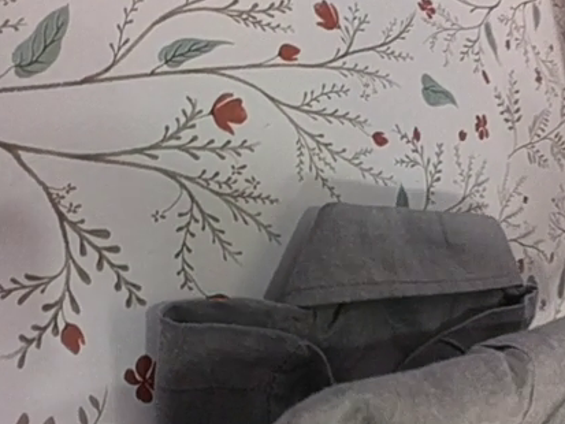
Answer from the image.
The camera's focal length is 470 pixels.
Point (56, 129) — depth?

14.4 cm

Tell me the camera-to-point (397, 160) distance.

22.7 cm

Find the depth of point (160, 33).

16.5 cm

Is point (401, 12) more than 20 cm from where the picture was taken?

Yes

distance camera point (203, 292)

17.1 cm

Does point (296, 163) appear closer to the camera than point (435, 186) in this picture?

Yes

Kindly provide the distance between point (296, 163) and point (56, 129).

9.7 cm

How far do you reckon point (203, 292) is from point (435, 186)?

14.0 cm

